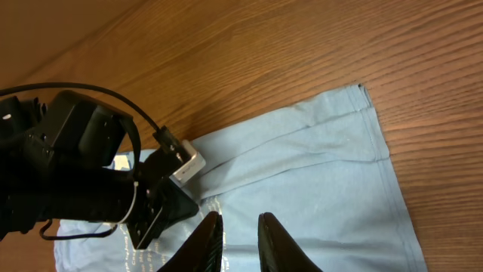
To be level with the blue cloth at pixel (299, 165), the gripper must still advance eight inches.
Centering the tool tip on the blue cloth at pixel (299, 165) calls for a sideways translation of three inches to the right.
